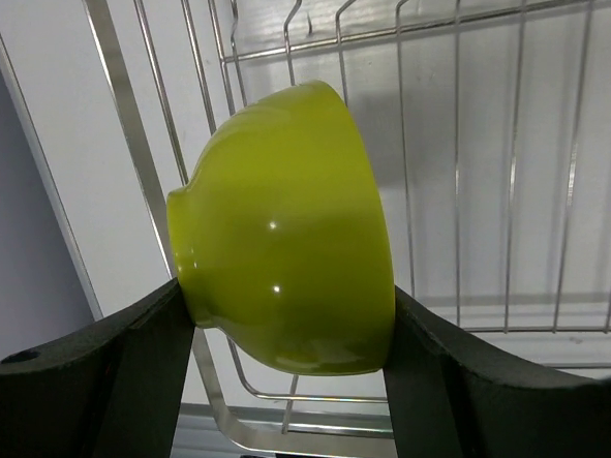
Quick check: how far is the lime-green round bowl @ 285,214 from point 322,53? Use cm.
Answer: 17.5 cm.
Quick check: how far is point 197,401 from point 577,280? Use cm.
Answer: 33.9 cm.
Quick check: how far is point 247,204 from point 291,286? Use cm.
Answer: 2.6 cm.
